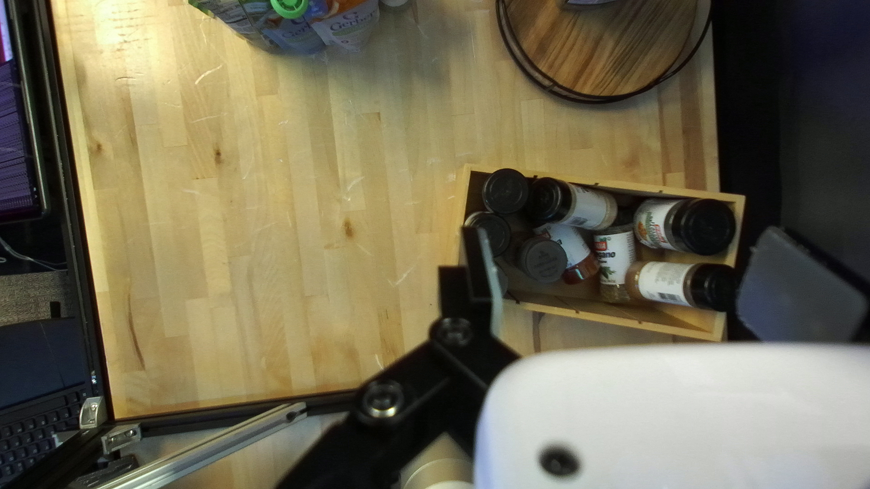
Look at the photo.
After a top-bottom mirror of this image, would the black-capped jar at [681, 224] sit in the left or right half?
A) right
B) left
A
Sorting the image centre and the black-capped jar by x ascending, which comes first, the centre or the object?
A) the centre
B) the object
A
